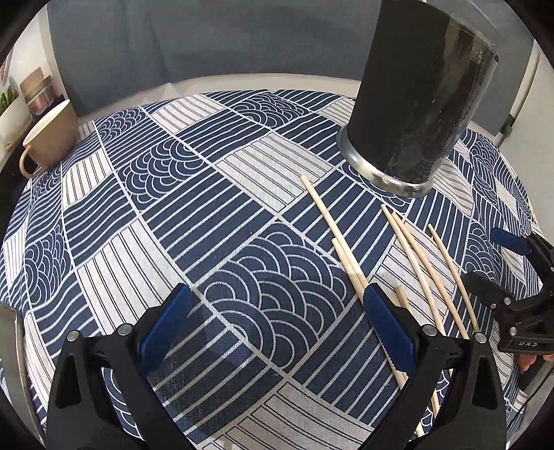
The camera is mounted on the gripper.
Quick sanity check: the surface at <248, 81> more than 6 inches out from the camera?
yes
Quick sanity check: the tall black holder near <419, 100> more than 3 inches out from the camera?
yes
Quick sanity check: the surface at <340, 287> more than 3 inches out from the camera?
yes
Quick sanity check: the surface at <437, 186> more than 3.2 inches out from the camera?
yes
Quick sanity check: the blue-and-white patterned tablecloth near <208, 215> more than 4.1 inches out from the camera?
yes
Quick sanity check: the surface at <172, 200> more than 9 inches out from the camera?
no
